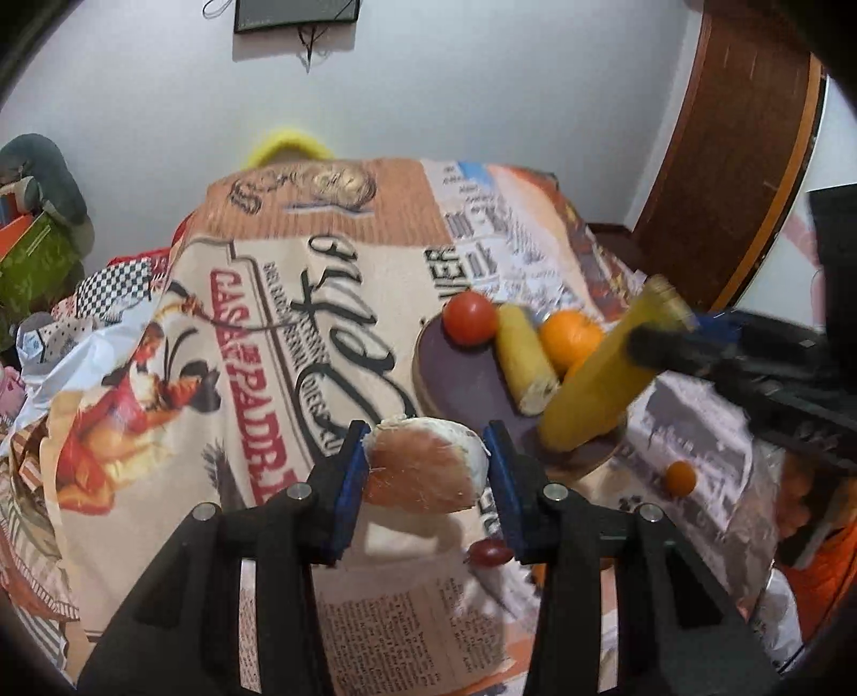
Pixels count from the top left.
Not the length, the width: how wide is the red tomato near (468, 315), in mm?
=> 47 millimeters
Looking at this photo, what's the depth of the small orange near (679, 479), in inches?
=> 8.0 inches
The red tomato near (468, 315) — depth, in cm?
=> 27.2 centimeters
